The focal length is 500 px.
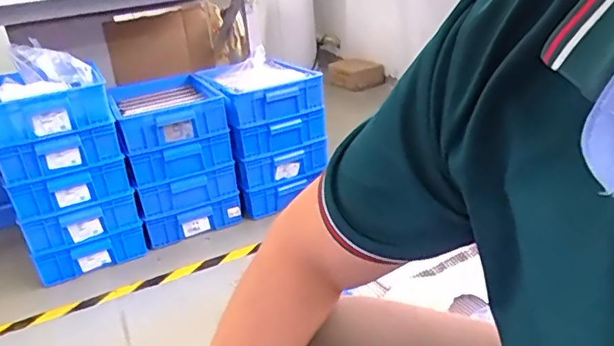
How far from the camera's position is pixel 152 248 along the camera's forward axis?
1.428 metres

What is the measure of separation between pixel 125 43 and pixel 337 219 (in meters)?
1.949

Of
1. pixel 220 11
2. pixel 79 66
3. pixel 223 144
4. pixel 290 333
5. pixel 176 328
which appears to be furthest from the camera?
pixel 220 11

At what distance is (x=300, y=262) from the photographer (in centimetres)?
40.2

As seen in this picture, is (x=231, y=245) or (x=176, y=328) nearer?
(x=176, y=328)

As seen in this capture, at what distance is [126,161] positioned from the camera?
51.74 inches

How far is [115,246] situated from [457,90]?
4.174ft

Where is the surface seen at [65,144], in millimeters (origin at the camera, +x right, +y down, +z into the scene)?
(-598, -71, 1219)

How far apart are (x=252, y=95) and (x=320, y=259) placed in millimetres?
1085

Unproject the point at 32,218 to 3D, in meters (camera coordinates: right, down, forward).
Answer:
(-0.680, 0.112, 1.212)

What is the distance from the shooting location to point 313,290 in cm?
40.6

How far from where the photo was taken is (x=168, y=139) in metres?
1.367

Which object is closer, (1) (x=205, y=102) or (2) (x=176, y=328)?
(2) (x=176, y=328)

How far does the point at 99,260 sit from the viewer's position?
134.2 centimetres

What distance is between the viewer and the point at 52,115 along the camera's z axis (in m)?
1.176

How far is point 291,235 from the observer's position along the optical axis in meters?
0.412

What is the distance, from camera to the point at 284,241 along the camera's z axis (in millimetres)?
411

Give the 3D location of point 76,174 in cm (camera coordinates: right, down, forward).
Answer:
(-58.5, 0.3, 124.5)

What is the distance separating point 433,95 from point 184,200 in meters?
1.233

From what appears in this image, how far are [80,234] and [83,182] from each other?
14.6 centimetres

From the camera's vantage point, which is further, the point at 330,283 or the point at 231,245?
the point at 231,245

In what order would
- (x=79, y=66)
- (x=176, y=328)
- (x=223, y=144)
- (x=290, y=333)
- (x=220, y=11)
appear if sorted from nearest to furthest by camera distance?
(x=290, y=333) → (x=176, y=328) → (x=79, y=66) → (x=223, y=144) → (x=220, y=11)

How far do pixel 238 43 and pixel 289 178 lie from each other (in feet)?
2.493
